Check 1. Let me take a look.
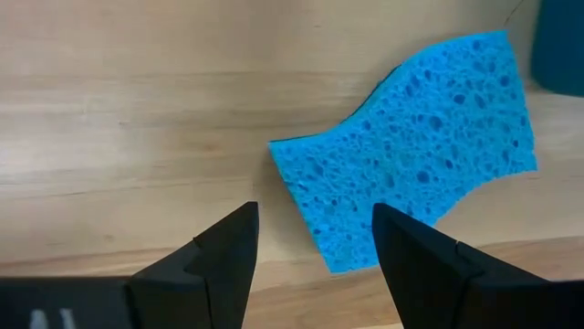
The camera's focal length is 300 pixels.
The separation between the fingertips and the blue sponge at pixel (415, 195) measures 4.6 centimetres.
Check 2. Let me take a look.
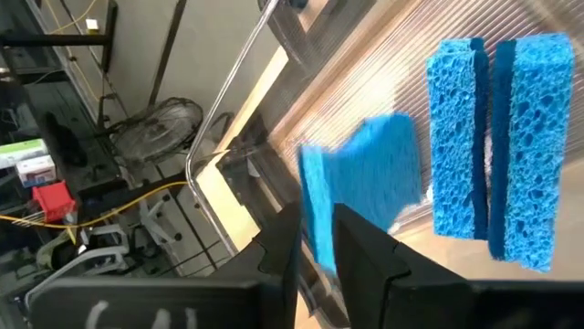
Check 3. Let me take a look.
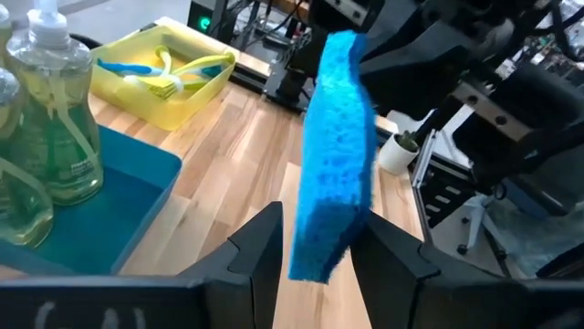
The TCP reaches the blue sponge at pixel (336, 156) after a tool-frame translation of 0.2 centimetres right, 3.0 centimetres up and 1.7 centimetres back.
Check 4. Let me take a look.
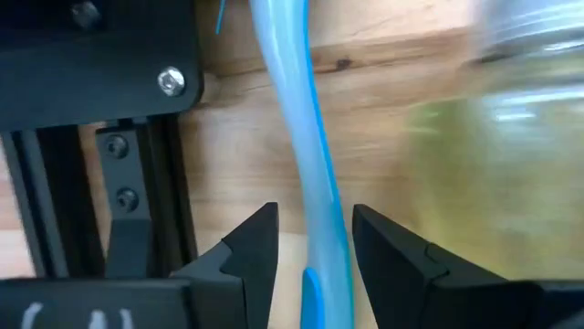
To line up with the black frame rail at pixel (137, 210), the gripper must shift left.
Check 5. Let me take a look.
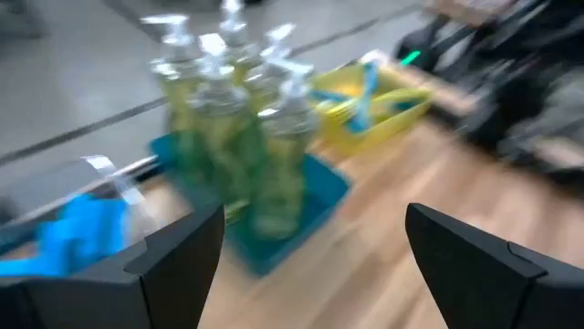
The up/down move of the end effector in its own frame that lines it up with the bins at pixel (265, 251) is 19.5 centimetres down.
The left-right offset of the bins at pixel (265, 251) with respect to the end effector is 5.1 centimetres left.
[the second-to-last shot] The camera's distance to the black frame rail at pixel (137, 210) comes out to 11.3 centimetres.
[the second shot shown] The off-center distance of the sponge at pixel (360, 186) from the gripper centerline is 2.4 centimetres right.
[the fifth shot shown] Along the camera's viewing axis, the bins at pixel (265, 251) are 41.3 centimetres out.
